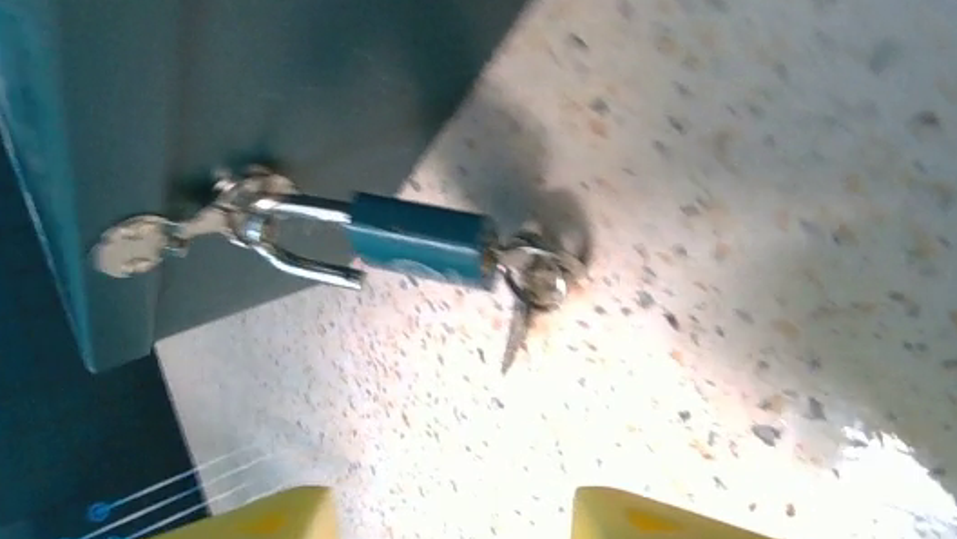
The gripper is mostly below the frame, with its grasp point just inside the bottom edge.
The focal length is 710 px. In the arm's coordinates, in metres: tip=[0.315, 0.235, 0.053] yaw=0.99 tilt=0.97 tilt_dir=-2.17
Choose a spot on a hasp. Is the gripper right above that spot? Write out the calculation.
Hasp: at (135, 247)
Going straight down, the gripper lands at: (676, 401)
Gap right in the image ~ -0.066 m
Gap up in the image ~ 0.020 m
Image right, in the arm's axes = (cos(yaw), sin(yaw)) = (cos(0.99), sin(0.99)) = (0.549, 0.836)
Image up, in the arm's axes = (-sin(yaw), cos(yaw)) = (-0.836, 0.549)
Move = gap right * image right + gap up * image up = -0.066 * (0.549, 0.836) + 0.020 * (-0.836, 0.549) = (-0.053, -0.044) m
Target = tip + move = (0.315, 0.235) + (-0.053, -0.044) = (0.262, 0.191) m
Distance to move = sqrt((-0.053)**2 + (-0.044)**2) = 0.069 m
Lined up (within 0.02 m)? 0.069 >= 0.02, so no
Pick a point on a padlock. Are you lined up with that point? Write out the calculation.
Padlock: at (414, 244)
Going straight down, the gripper lands at: (676, 401)
Gap right in the image ~ -0.037 m
Gap up in the image ~ 0.021 m
Image right, in the arm's axes = (cos(yaw), sin(yaw)) = (cos(0.99), sin(0.99)) = (0.549, 0.836)
Image up, in the arm's axes = (-sin(yaw), cos(yaw)) = (-0.836, 0.549)
Move = gap right * image right + gap up * image up = -0.037 * (0.549, 0.836) + 0.021 * (-0.836, 0.549) = (-0.038, -0.019) m
Target = tip + move = (0.315, 0.235) + (-0.038, -0.019) = (0.277, 0.216) m
Distance to move = sqrt((-0.038)**2 + (-0.019)**2) = 0.042 m
Lined up (within 0.02 m)? 0.042 >= 0.02, so no
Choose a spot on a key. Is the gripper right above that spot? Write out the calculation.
Key: at (535, 278)
Going straight down, the gripper lands at: (676, 401)
Gap right in the image ~ -0.028 m
Gap up in the image ~ 0.012 m
Image right, in the arm's axes = (cos(yaw), sin(yaw)) = (cos(0.99), sin(0.99)) = (0.549, 0.836)
Image up, in the arm's axes = (-sin(yaw), cos(yaw)) = (-0.836, 0.549)
Move = gap right * image right + gap up * image up = -0.028 * (0.549, 0.836) + 0.012 * (-0.836, 0.549) = (-0.025, -0.017) m
Target = tip + move = (0.315, 0.235) + (-0.025, -0.017) = (0.290, 0.218) m
Distance to move = sqrt((-0.025)**2 + (-0.017)**2) = 0.030 m
Lined up (within 0.02 m)? 0.030 >= 0.02, so no
